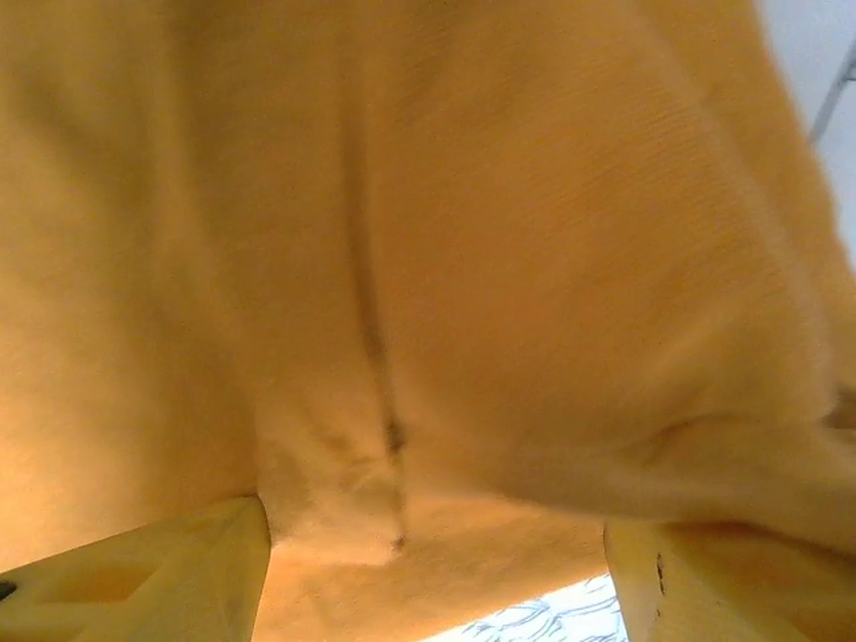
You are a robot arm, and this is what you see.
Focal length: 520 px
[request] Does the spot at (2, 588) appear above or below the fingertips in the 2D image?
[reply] Below.
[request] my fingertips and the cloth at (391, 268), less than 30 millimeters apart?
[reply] No.
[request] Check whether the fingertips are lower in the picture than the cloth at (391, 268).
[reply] Yes.
